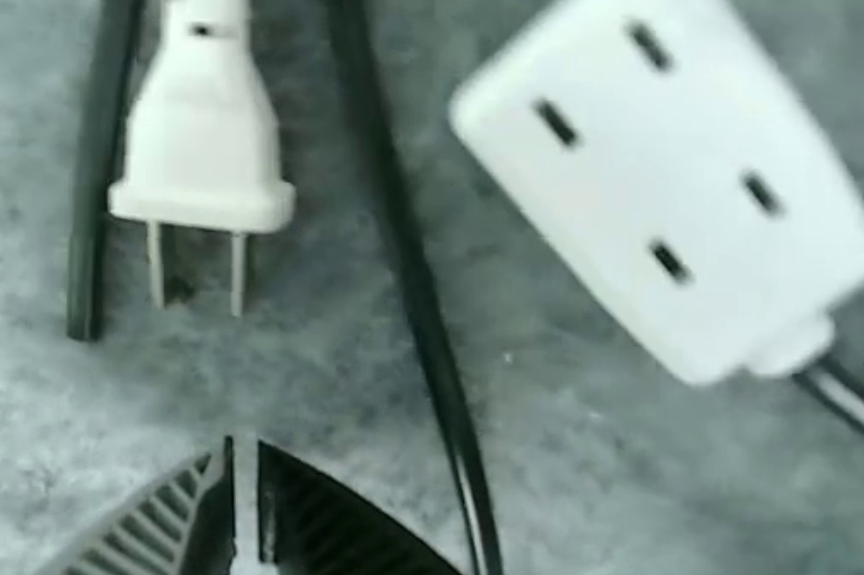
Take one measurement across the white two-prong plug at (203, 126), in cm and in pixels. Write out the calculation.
Physical span ≈ 2.0 cm
Opposite edges: (127, 126), (277, 126)
Span in pixels = 277 - 127 = 150 px
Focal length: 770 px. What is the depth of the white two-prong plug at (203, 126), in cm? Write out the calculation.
Depth = focal length * physical span / span in pixels = 770 * 2.0 / 150 = 10.3 cm
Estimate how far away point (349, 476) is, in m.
0.126
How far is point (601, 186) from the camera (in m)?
0.089
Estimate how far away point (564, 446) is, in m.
0.120
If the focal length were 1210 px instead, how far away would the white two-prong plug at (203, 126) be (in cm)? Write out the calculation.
Depth = focal length * physical span / span in pixels = 1210 * 2.0 / 150 = 16.1 cm
